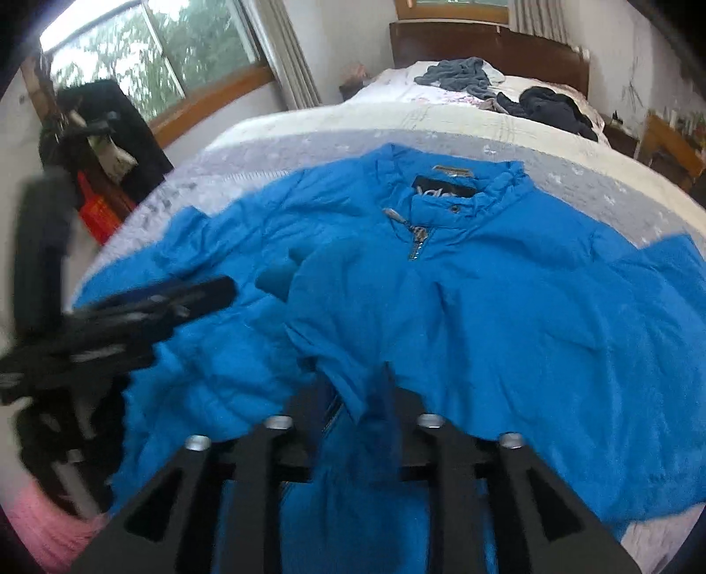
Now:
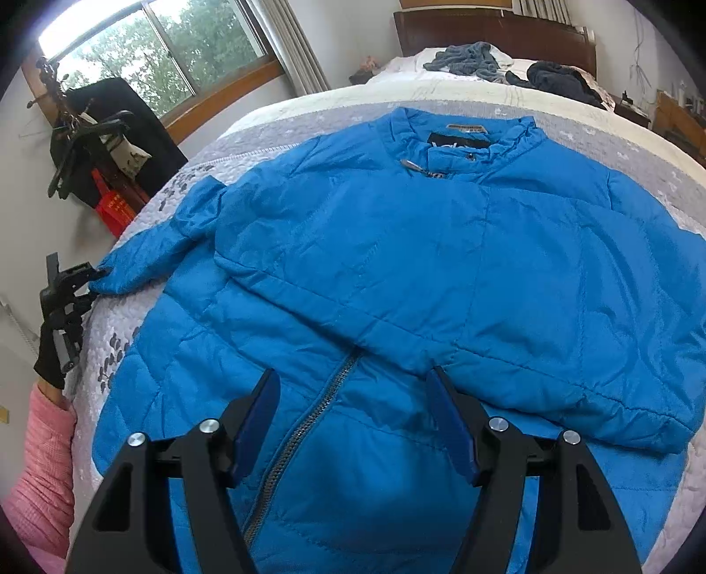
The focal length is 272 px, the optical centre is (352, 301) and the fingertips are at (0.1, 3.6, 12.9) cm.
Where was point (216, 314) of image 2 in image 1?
[203, 365]
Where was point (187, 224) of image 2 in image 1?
[170, 262]
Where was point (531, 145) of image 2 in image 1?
[517, 197]
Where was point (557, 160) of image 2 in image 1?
[543, 213]
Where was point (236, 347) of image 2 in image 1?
[225, 401]
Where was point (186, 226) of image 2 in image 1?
[169, 264]
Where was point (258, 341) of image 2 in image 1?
[245, 397]
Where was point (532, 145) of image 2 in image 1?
[518, 196]
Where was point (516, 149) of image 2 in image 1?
[501, 202]
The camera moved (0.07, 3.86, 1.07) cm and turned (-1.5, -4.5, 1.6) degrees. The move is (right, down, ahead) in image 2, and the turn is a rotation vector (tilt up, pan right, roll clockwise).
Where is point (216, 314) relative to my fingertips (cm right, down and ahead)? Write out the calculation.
Match in image 1: (203, 365)
Lens distortion: too large to triangulate
Estimated depth ≈ 18.4 cm
Right of the camera ≈ -10.1 cm
Down from the camera ≈ 1.0 cm
Offset = (right, down, depth) - fingertips = (-10.1, 1.0, 18.4) - (0.1, 3.6, 12.9) = (-10.2, -2.6, 5.5) cm
If I closed now, would that point be between the fingertips? no
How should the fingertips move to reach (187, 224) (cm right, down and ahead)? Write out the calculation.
Match in image 1: (170, 262)
Lens distortion: too large to triangulate
Estimated depth ≈ 24.6 cm
Right of the camera ≈ -17.8 cm
Down from the camera ≈ -8.3 cm
Offset = (right, down, depth) - fingertips = (-17.8, -8.3, 24.6) - (0.1, 3.6, 12.9) = (-17.9, -11.9, 11.7) cm
If I closed now, would that point be between the fingertips? no
